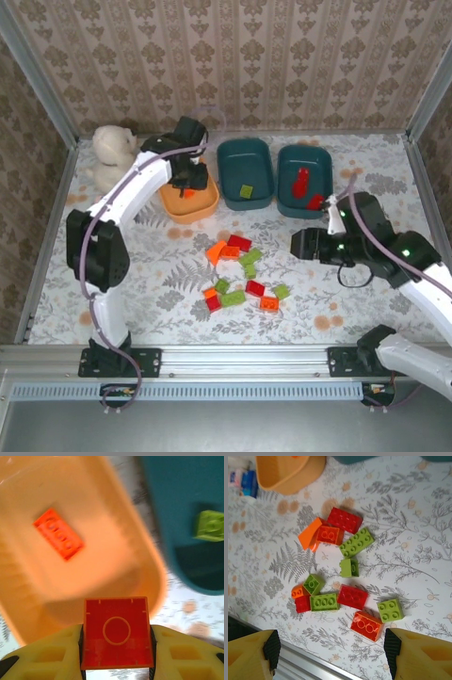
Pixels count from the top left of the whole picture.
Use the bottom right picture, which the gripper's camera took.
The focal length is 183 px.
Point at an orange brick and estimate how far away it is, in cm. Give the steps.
Location: (367, 626)
Edge pixels: (353, 618), (381, 632)
Span in pixels = √((381 − 353)² + (632 − 618)²) = 31 px
Actual span ≈ 5.1 cm
Distance = focal length × actual span / span in pixels = 183 × 5.1 / 31 = 30.1 cm
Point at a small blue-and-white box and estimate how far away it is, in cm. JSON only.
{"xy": [250, 481], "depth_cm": 50.5}
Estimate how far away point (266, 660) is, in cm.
7.5
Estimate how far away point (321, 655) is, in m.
0.368
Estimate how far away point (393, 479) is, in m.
0.312
